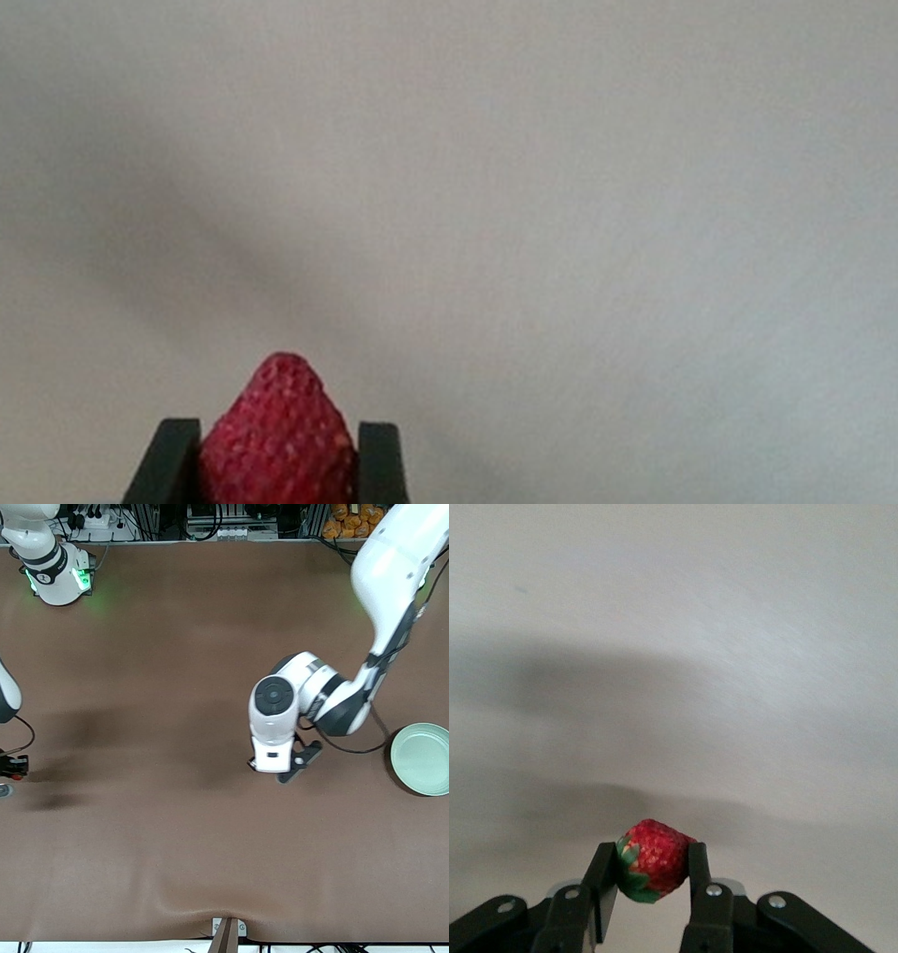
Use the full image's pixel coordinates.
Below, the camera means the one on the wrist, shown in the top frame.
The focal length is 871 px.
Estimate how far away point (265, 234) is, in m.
0.233
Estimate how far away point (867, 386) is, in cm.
22.9
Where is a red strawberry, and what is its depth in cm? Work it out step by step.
Position in the image: (276, 456)
Edge pixels: (198, 469), (357, 469)
Size in the image = 357 − 198 = 159 px
True size ≈ 2.6 cm
Depth = focal length × true size / size in the image = 871 × 2.6 / 159 = 14.2 cm
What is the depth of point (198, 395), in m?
0.236
